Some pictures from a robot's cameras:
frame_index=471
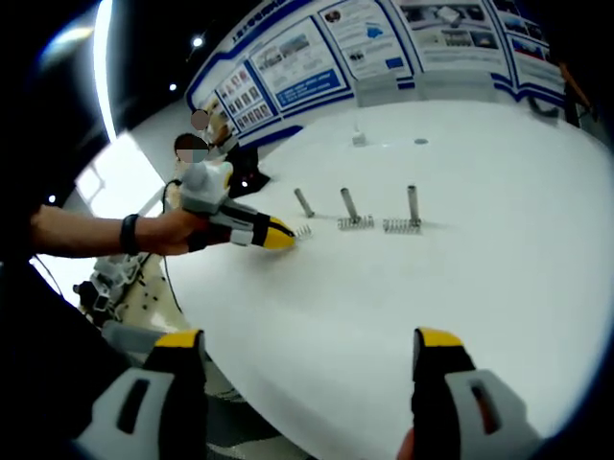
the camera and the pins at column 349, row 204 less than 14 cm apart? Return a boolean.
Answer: False
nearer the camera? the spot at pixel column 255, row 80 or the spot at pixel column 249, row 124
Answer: The spot at pixel column 255, row 80
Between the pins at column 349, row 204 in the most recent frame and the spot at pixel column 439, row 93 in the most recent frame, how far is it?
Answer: 202.3 cm
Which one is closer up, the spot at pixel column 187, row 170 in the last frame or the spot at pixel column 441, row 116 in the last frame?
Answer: The spot at pixel column 187, row 170 in the last frame
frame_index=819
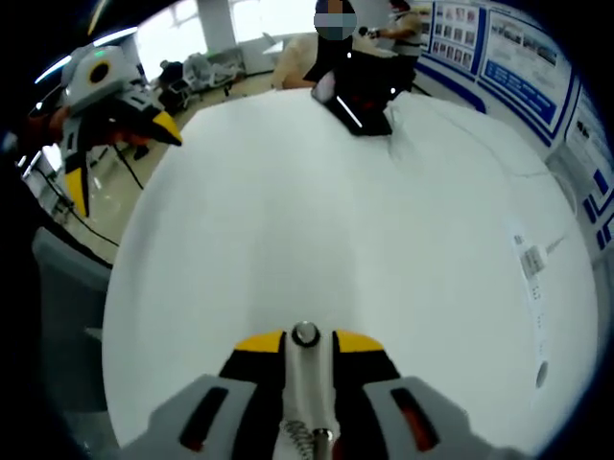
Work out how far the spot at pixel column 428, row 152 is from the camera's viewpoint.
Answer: 25.7 cm
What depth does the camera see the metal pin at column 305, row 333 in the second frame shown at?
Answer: 9.7 cm
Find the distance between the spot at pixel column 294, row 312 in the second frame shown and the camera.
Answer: 15.7 cm
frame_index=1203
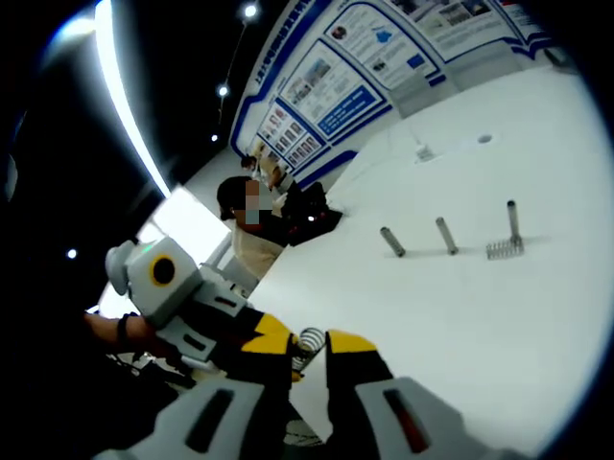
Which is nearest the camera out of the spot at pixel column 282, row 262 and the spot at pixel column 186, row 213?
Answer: The spot at pixel column 282, row 262
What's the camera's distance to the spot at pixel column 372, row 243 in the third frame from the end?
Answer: 25.8 cm
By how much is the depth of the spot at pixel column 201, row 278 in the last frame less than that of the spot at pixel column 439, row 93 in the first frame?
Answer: 106.4 cm
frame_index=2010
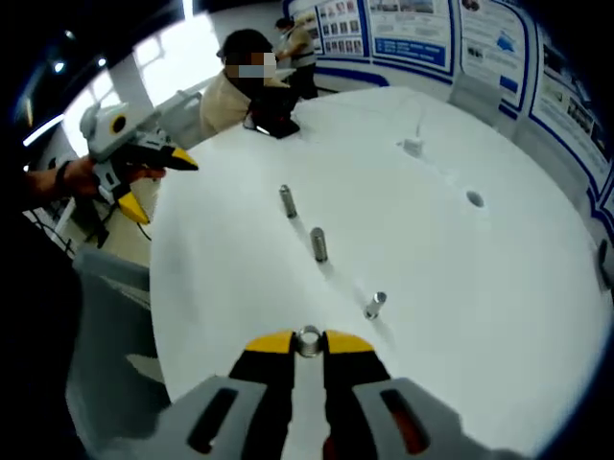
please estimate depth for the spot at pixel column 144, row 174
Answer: 21.3 cm
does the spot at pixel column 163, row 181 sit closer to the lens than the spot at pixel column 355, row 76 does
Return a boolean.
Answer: True
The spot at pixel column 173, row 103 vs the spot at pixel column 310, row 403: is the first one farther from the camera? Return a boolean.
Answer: True
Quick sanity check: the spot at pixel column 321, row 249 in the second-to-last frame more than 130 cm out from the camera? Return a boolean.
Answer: False
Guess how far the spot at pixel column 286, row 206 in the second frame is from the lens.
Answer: 21.3 cm
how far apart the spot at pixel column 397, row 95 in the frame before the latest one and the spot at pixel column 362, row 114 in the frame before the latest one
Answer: 67.4 cm
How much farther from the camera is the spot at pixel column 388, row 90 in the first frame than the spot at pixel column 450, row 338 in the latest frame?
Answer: 121.0 cm
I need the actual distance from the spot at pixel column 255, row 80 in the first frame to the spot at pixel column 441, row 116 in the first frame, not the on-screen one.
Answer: 279.3 cm
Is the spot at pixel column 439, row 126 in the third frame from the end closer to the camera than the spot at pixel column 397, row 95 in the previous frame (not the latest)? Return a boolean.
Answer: True
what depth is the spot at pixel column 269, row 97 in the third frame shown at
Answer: 249.1 cm
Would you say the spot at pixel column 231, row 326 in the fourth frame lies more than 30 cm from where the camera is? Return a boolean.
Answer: False
